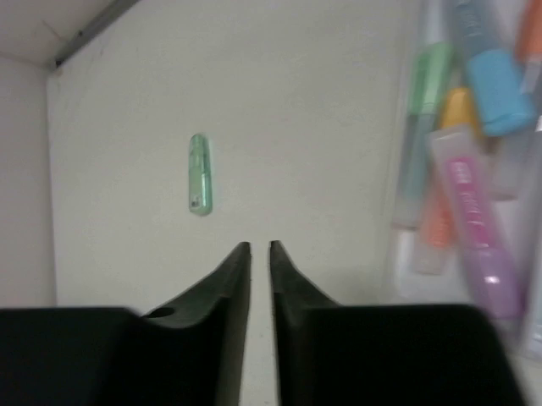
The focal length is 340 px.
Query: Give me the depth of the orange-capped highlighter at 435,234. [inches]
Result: Roughly 8.4 inches.
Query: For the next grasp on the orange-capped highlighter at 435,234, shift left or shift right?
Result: Right.
